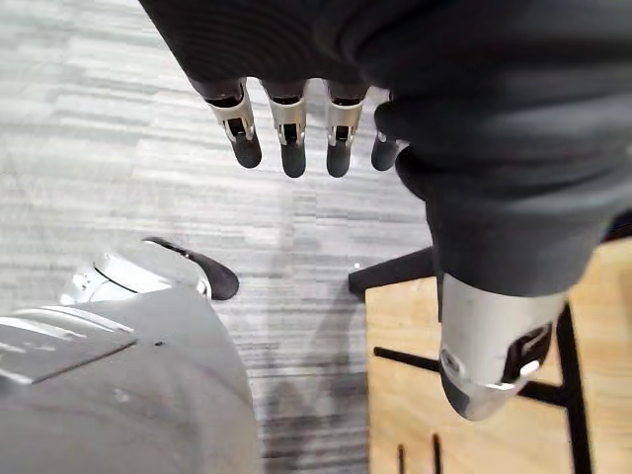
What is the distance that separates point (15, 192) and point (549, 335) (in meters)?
0.793

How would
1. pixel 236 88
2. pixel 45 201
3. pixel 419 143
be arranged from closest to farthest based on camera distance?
1. pixel 419 143
2. pixel 236 88
3. pixel 45 201

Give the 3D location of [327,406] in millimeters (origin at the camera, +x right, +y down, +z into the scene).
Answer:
(6, 322, 601)

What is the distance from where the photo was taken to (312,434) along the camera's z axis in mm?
584

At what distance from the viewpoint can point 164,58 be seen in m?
0.675

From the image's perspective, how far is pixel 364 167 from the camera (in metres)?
0.730

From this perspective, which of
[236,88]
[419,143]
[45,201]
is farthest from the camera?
[45,201]

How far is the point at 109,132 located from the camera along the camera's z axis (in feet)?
2.005

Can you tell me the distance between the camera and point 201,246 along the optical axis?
0.599m

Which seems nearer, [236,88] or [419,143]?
[419,143]

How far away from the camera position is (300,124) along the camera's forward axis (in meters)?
0.149

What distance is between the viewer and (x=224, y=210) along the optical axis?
0.628 m

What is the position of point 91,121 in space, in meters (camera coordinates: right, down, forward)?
(-0.474, -0.253, 0.608)

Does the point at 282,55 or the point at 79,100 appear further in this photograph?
the point at 79,100

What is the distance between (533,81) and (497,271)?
0.125 ft

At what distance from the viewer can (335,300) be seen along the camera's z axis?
64.6cm

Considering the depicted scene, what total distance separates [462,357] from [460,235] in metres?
0.041

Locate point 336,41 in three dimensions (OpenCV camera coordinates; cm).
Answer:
(0.2, -4.3, 6.2)

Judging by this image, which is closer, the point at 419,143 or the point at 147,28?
the point at 419,143

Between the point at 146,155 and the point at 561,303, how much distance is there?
2.361 feet

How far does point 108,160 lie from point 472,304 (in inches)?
28.62

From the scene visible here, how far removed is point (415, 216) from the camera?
0.732 metres

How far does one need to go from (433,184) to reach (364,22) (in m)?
0.033
